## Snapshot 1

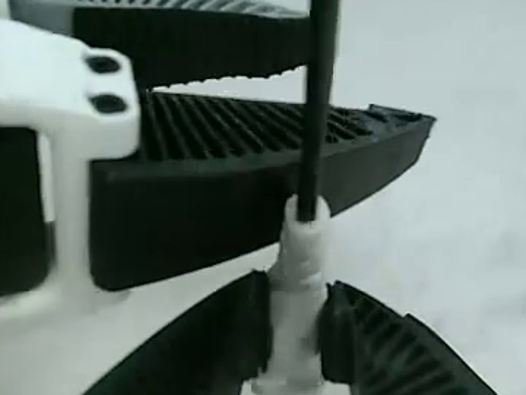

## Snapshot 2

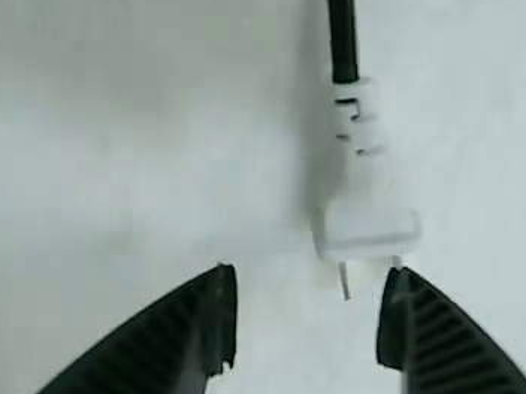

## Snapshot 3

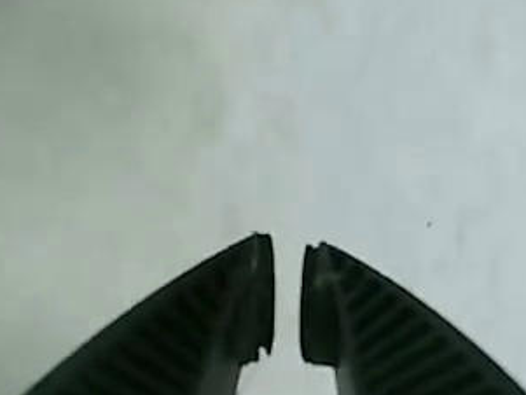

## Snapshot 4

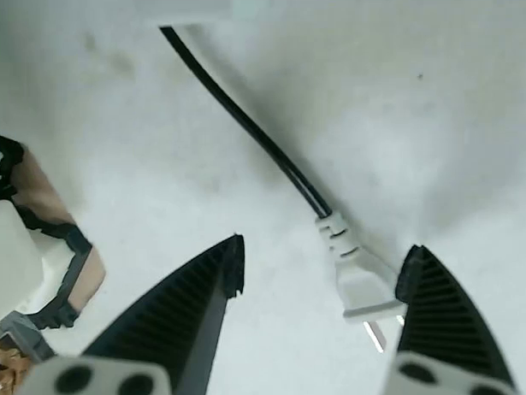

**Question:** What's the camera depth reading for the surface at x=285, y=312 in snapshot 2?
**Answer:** 0.162 metres.

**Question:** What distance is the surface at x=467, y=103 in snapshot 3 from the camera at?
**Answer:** 0.204 metres.

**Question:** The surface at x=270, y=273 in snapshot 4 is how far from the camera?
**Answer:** 0.163 metres.

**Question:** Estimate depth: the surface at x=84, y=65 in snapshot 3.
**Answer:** 0.205 metres.

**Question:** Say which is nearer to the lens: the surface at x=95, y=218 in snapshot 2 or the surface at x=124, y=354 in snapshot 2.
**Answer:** The surface at x=124, y=354 in snapshot 2.

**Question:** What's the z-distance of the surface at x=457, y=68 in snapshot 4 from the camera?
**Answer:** 0.108 metres.

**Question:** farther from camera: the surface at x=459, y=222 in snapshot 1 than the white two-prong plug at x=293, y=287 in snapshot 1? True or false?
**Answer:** True.

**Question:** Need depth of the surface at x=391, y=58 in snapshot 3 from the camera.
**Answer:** 0.203 metres.

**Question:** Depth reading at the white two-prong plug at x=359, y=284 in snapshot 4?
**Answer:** 0.145 metres.

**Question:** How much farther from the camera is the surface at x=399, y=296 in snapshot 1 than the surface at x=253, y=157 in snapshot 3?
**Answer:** 0.087 metres.

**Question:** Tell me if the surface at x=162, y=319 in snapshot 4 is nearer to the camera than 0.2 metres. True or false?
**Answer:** True.

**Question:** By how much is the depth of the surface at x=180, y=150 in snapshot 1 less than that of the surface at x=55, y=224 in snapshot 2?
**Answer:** 0.041 metres.

